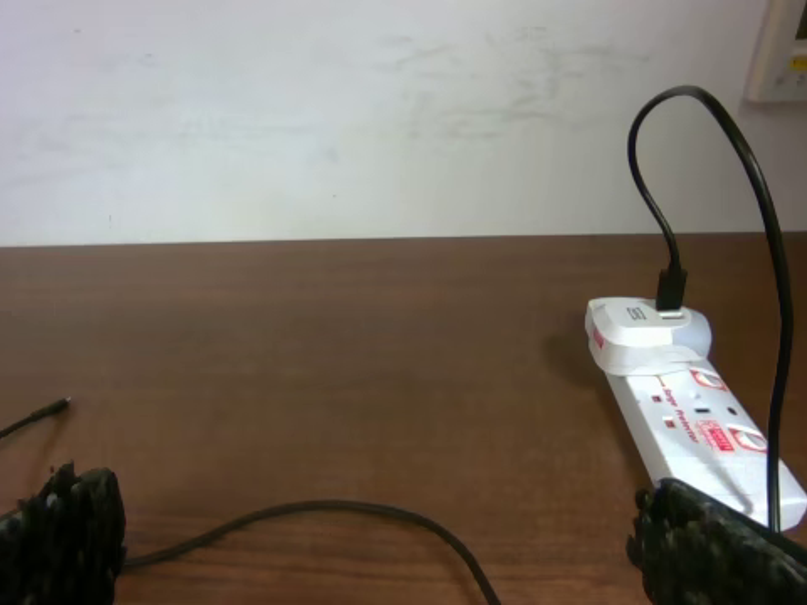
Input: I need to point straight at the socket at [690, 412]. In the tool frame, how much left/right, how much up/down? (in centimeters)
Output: 17.6cm to the right, 12.1cm down.
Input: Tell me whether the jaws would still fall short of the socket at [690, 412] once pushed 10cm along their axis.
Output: Yes.
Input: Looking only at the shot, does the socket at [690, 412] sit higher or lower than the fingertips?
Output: Higher.
